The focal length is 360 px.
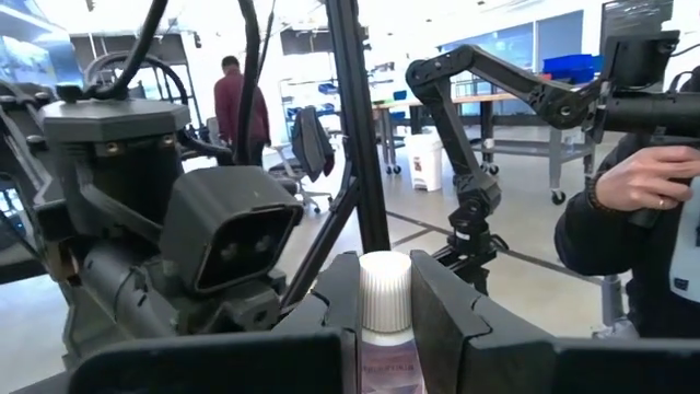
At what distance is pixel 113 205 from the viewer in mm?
171

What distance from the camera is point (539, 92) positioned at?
0.503 metres

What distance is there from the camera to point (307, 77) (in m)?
4.900

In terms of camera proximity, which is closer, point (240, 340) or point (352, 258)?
point (240, 340)

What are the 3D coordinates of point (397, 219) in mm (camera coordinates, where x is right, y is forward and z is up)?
(421, 3355, -176)

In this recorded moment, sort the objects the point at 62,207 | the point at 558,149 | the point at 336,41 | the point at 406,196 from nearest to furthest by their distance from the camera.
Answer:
the point at 62,207 < the point at 336,41 < the point at 558,149 < the point at 406,196

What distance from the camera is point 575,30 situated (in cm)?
478.8

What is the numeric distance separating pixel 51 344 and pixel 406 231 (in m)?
2.502

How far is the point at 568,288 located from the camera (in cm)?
193.9

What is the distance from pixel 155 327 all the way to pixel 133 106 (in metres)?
0.113

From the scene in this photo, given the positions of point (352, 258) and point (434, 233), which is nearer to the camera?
point (352, 258)

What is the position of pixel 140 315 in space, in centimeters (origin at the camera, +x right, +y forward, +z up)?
(-10.1, 16.7, -5.5)

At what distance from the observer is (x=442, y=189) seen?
3.971 m

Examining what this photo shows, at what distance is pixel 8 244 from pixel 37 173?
2.259 feet

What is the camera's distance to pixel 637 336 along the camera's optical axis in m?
0.690

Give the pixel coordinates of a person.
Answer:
[233, 107]

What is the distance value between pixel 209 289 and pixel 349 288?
107 mm

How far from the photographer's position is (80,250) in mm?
217
